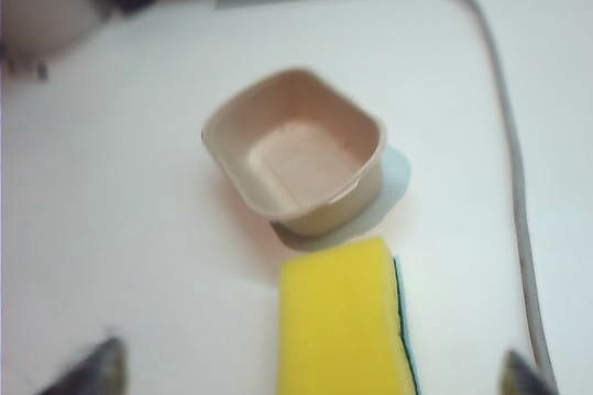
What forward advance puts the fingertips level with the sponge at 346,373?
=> 9.6 cm
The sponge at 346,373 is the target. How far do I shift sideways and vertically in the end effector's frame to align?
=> right by 0.1 cm, then down by 14.2 cm
